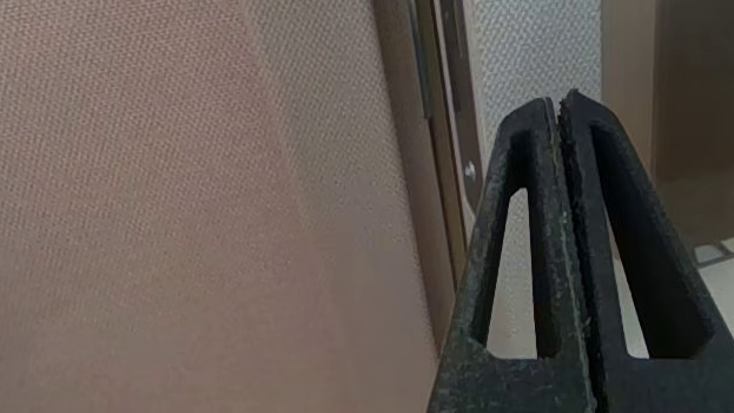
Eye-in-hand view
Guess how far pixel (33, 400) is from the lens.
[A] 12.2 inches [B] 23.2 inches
A
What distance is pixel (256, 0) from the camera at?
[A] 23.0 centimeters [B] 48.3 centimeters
A
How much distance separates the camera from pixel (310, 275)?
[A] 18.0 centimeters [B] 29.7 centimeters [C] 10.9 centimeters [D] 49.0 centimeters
B
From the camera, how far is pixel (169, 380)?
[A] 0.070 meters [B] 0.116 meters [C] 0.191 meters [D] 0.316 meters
D
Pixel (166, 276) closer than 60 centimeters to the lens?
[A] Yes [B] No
A
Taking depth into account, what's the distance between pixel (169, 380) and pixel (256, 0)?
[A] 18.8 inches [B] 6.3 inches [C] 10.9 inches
B
